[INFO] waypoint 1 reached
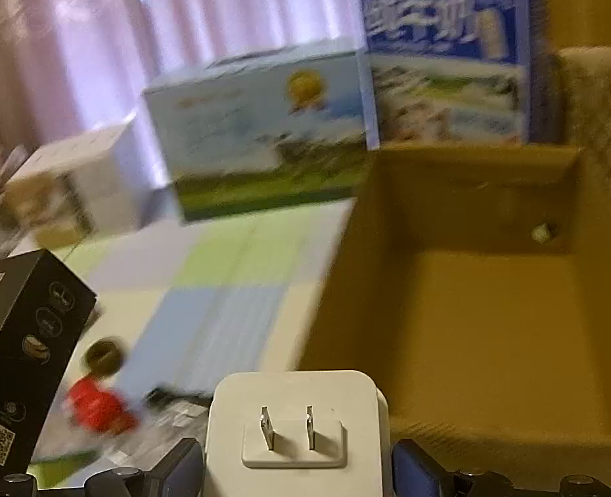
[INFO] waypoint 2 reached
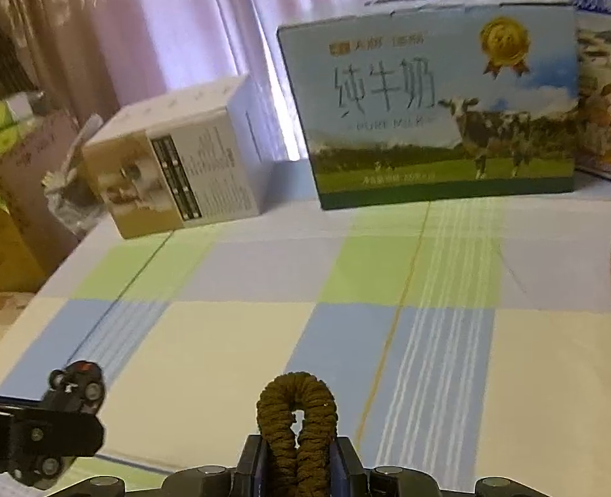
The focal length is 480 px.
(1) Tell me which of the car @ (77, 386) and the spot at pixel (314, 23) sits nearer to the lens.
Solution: the car @ (77, 386)
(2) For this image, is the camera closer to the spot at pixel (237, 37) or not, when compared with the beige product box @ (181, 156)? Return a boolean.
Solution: false
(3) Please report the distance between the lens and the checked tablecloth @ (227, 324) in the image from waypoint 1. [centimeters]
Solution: 49.0 centimeters
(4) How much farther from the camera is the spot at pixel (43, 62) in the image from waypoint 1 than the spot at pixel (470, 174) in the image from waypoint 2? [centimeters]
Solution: 102.6 centimeters
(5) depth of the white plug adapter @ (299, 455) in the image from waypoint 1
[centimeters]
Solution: 12.3 centimeters
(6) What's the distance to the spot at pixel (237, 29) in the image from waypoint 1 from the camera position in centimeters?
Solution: 143.1 centimeters
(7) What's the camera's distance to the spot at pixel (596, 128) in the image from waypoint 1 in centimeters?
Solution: 58.9 centimeters
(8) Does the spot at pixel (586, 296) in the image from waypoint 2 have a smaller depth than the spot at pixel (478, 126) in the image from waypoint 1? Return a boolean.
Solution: true
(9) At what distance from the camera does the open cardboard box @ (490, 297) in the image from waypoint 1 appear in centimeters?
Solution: 45.9 centimeters
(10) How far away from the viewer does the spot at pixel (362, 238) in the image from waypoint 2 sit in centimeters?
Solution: 46.9 centimeters
